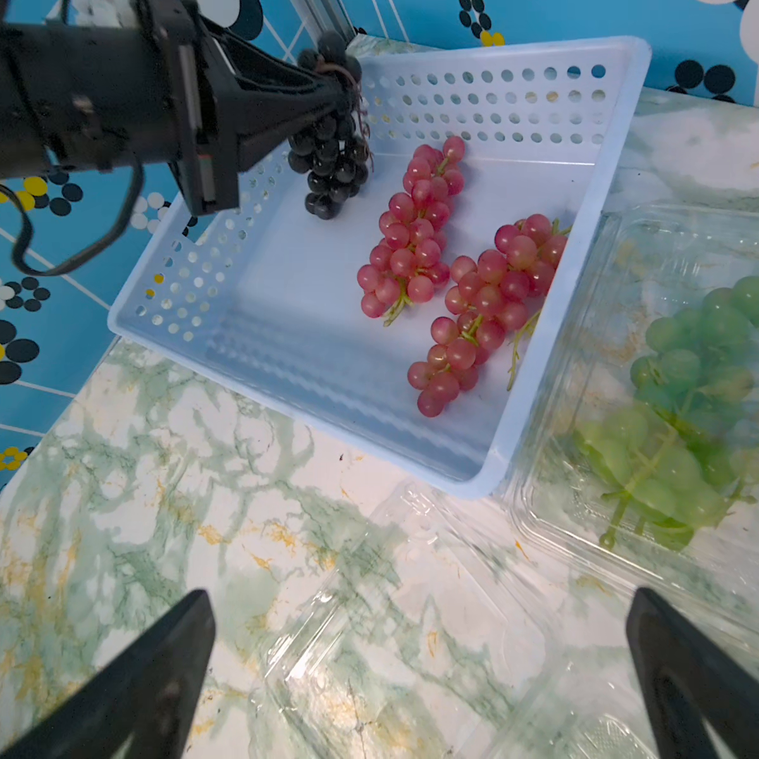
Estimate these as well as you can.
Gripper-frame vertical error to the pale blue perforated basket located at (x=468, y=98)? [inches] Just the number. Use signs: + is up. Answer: 4.6
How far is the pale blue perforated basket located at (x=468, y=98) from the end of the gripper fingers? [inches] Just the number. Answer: 12.8
